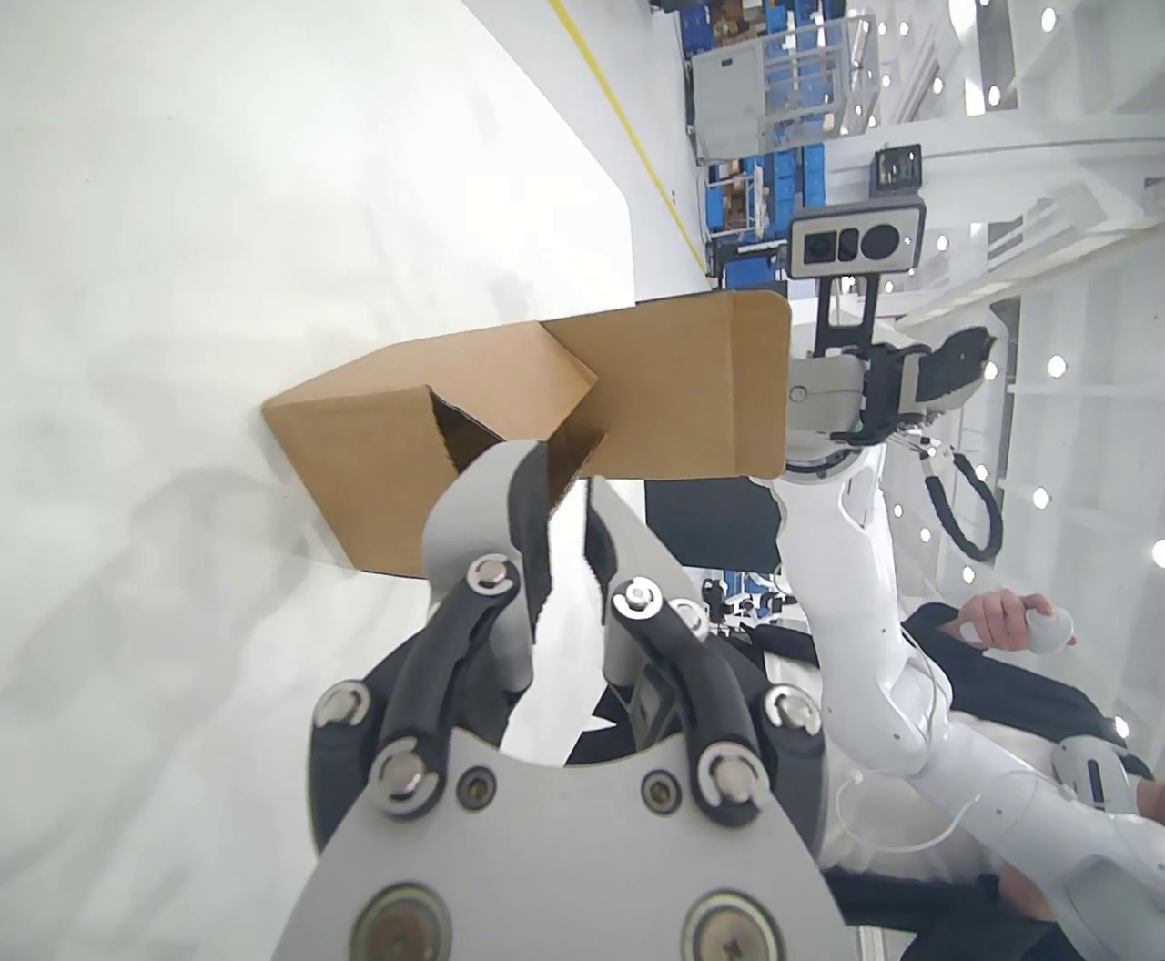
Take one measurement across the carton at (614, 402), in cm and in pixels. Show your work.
Actual size ~ 19.5 cm
Edge pixels: (305, 488), (787, 355)
Apparent size = sqrt((787 - 305)**2 + (488 - 355)**2) = 500 px
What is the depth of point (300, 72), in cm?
16.8
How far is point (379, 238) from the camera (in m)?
0.21
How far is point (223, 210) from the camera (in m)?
0.15
